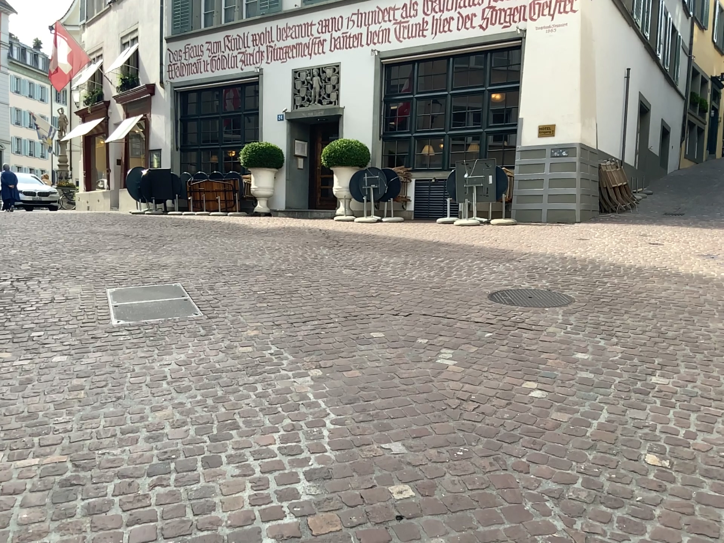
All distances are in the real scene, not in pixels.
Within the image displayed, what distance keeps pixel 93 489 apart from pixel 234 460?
0.54 metres

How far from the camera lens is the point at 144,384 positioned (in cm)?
334

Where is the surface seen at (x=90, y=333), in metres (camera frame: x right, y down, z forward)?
(-1.91, 0.45, 4.33)

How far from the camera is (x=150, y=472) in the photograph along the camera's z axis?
2.43 m

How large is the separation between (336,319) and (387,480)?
244 centimetres

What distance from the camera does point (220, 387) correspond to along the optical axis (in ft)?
10.9

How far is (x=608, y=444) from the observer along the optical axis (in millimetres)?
2672

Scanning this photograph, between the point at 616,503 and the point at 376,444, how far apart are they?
991mm

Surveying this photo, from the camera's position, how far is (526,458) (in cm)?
256

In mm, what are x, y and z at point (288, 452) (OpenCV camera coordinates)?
(-292, 779, 2600)

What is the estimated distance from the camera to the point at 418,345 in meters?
4.08

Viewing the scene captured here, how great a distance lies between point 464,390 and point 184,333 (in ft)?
7.00

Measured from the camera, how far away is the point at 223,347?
158 inches

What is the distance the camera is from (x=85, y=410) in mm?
3000

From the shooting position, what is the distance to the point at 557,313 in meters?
4.81

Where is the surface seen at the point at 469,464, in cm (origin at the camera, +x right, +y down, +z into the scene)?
(47, 80, 252)

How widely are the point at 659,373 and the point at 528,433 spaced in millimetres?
1182
